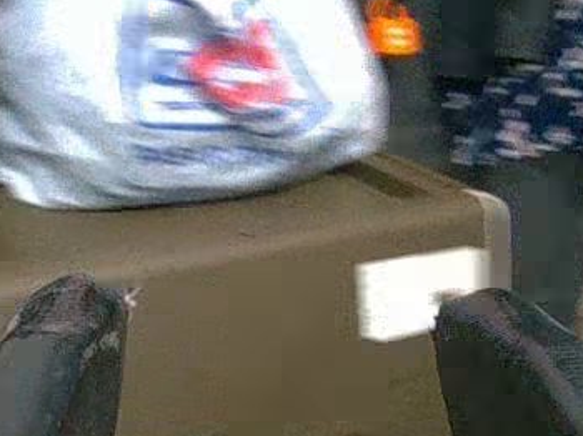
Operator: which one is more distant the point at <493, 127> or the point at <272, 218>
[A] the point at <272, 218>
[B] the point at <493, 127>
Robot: B
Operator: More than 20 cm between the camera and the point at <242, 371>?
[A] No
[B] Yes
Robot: B
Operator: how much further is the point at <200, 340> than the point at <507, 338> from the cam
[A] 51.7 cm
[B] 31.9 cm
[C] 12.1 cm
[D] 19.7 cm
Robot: B
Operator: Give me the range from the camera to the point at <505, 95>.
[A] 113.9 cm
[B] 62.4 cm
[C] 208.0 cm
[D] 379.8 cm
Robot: A
